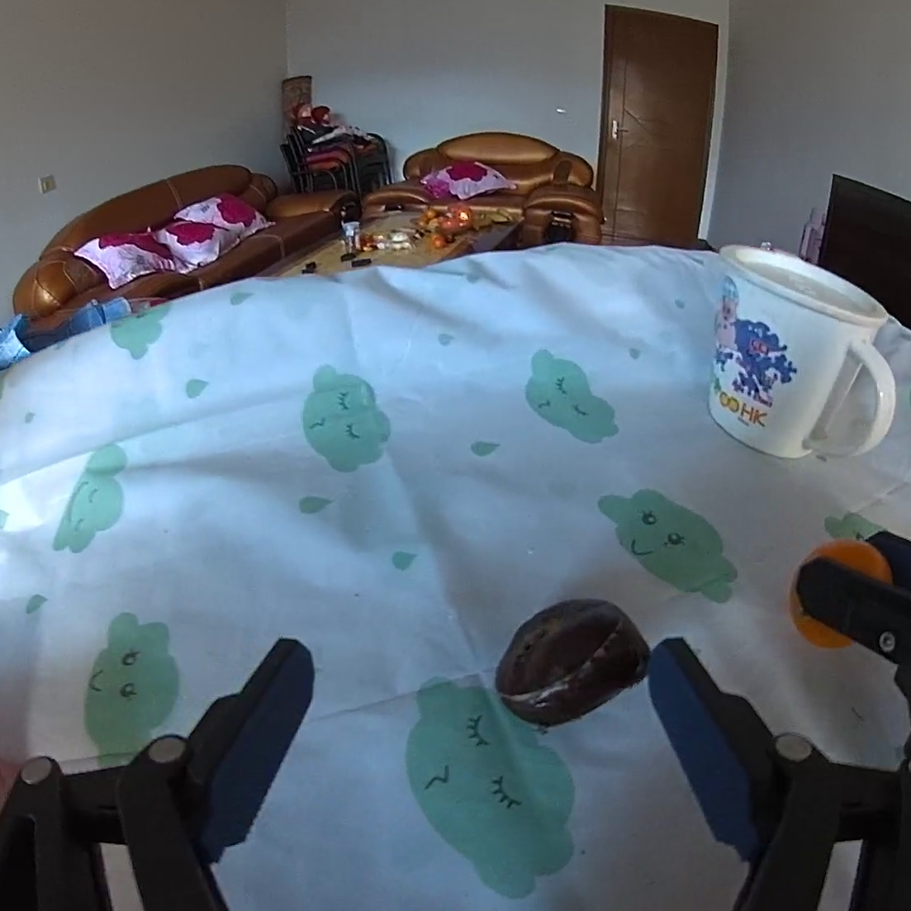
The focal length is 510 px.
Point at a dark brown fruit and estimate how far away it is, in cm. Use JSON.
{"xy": [578, 652], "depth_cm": 12.6}
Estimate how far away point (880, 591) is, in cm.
10.0
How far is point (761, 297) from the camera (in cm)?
19.8
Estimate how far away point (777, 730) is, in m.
0.13
